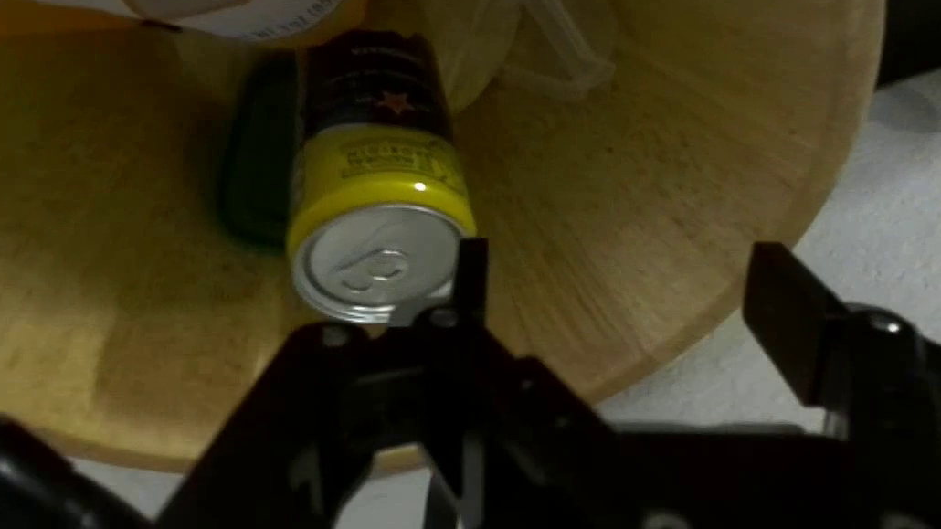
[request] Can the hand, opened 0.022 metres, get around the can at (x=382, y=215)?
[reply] no
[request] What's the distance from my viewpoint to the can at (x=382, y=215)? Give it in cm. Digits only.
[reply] 19.0
